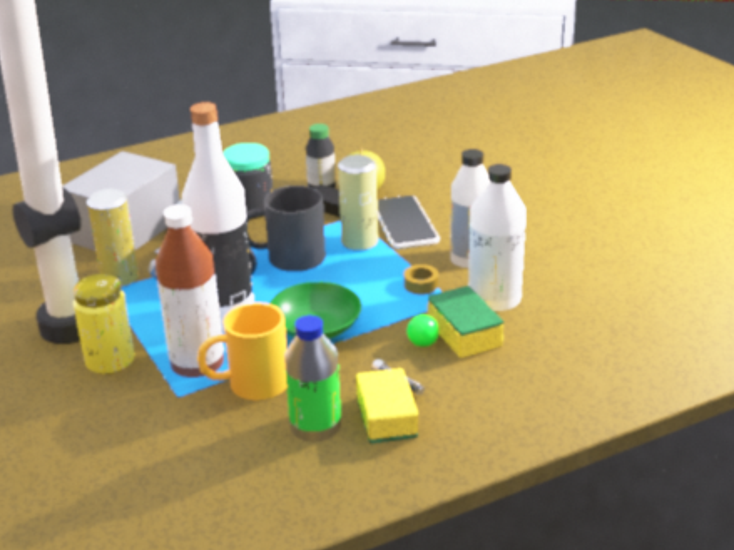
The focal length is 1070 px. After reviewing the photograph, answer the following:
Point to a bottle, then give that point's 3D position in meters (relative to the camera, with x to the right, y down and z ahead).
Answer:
(497, 241), at (0.165, -0.042, 1.369)

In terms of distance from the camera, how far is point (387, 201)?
65.97 inches

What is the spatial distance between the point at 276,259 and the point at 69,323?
1.017ft

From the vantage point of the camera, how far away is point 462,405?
49.64 inches

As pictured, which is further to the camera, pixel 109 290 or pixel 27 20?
pixel 109 290

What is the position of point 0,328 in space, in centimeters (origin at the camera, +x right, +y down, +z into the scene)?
(-49.2, 7.2, 141.7)

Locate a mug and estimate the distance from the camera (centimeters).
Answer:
(293, 231), 148.3 centimeters

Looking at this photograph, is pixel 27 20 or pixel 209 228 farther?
pixel 209 228

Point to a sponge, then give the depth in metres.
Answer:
(387,407), 1.204 metres

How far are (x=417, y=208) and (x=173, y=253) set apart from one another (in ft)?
1.722

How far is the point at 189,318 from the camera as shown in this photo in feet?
4.155

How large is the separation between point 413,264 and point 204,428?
434 mm

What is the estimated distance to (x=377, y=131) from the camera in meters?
1.920

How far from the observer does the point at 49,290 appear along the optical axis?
135.3cm

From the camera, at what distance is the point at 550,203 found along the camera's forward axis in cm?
167.4

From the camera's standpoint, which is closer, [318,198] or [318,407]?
[318,407]

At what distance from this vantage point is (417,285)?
1.452m

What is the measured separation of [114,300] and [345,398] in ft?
0.990

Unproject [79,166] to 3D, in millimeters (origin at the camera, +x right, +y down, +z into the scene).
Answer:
(-499, -189, 1834)

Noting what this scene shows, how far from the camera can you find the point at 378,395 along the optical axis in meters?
1.222
